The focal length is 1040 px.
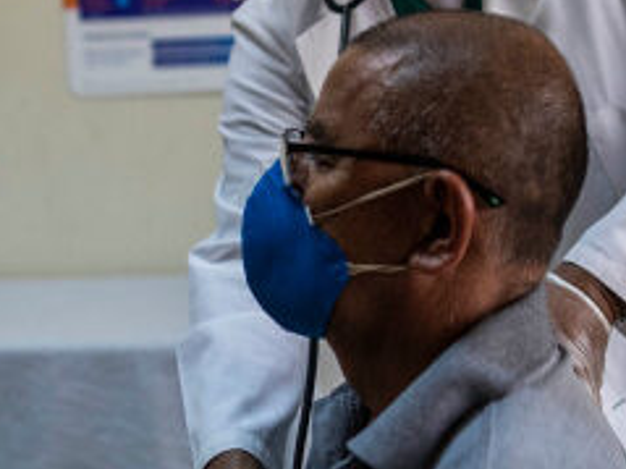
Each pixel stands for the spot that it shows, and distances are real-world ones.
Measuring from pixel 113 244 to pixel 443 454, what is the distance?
6.22ft

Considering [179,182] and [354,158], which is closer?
[354,158]

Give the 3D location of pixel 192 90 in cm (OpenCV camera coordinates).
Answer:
(-28, -34, 246)

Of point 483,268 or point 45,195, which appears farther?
point 45,195

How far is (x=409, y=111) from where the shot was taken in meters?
0.79

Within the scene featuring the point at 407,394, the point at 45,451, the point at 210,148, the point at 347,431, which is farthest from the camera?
the point at 210,148

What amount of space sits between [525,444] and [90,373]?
4.53 feet

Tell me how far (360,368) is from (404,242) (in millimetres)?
133

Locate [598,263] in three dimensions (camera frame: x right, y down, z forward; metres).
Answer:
(0.27, 0.03, 0.95)

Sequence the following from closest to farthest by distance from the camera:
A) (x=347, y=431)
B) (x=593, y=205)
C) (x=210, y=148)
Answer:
(x=347, y=431)
(x=593, y=205)
(x=210, y=148)

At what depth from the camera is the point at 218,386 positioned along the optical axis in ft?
3.80

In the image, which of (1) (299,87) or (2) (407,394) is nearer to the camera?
(2) (407,394)

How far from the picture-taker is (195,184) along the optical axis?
2.51 meters

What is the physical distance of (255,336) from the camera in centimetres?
120

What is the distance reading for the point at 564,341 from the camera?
2.84 ft

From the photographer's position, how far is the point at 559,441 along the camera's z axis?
27.7 inches

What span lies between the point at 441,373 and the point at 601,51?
0.56 meters

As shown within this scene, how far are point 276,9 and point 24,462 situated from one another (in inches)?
43.1

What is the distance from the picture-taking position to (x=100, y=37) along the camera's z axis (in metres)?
2.47

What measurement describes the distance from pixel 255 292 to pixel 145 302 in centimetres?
138

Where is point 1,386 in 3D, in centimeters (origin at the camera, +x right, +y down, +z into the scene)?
(-56, 27, 199)

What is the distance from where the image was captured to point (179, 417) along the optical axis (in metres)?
1.94

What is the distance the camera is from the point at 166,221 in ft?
8.31
